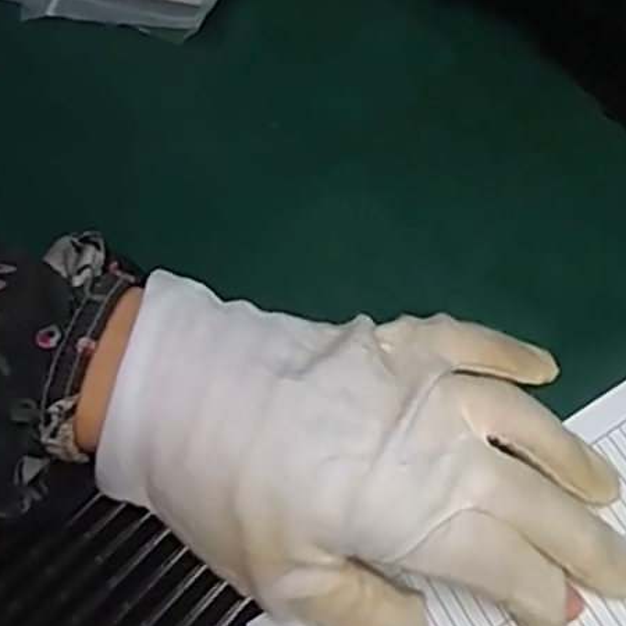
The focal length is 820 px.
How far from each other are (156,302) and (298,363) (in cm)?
4.5

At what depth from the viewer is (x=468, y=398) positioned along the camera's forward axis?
25.2cm

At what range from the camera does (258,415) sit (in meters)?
0.230

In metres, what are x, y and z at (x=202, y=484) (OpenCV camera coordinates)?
(-0.028, 0.043, 0.224)

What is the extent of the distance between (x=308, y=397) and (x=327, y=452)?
0.054 ft

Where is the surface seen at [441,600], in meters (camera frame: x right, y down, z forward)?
(0.038, 0.083, 0.263)

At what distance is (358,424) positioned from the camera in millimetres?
236

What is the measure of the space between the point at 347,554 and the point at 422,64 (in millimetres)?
215

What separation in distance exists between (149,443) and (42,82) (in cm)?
19.8

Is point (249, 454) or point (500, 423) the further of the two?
point (500, 423)

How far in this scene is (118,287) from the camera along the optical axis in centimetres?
24.6

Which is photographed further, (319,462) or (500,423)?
(500,423)

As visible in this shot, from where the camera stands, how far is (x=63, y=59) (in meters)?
0.348

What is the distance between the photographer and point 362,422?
0.237 m

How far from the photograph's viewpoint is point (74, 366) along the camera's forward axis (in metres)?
0.225

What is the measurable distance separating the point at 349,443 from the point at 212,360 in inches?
1.72

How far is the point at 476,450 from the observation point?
0.796 feet

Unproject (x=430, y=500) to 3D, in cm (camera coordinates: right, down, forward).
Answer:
(3.2, 4.8, 23.3)

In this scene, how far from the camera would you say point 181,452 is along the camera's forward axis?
22.3cm
